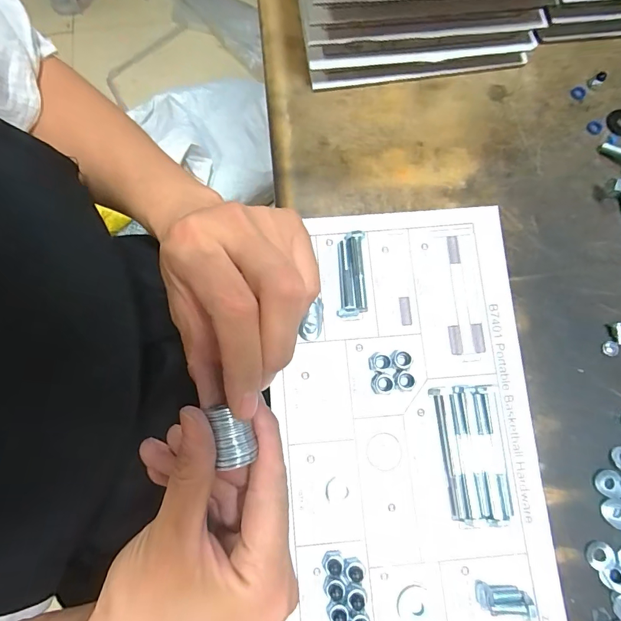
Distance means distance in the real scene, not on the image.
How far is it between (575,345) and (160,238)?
361 mm

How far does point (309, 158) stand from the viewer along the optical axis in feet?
1.31

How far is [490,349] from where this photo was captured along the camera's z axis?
0.35 meters

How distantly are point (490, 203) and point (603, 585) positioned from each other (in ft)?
1.12

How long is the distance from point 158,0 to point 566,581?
69.48 inches

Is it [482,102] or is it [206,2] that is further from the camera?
[206,2]

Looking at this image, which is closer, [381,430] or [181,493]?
[181,493]

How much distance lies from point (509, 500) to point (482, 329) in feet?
0.48

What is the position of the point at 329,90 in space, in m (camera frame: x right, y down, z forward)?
(0.019, -0.224, 0.416)

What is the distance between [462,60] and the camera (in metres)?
0.41

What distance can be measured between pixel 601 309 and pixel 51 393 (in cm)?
44.5

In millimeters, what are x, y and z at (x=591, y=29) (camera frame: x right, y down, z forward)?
(295, -293, 435)

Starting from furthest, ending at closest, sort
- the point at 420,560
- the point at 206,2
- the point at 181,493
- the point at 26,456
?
1. the point at 206,2
2. the point at 420,560
3. the point at 26,456
4. the point at 181,493

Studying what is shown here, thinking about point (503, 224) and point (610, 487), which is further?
point (503, 224)

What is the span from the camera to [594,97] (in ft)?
1.39

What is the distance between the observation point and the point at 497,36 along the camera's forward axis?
0.39 metres

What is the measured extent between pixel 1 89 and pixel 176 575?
0.30m

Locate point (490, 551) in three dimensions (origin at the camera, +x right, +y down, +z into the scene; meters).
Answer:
(0.148, 0.199, 0.304)

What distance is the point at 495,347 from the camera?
348mm

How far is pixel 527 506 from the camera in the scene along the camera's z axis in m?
0.31

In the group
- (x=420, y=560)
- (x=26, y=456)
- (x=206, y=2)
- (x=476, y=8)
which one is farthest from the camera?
(x=206, y=2)

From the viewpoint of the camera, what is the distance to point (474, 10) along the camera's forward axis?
36.8 cm

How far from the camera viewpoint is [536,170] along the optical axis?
0.40 meters
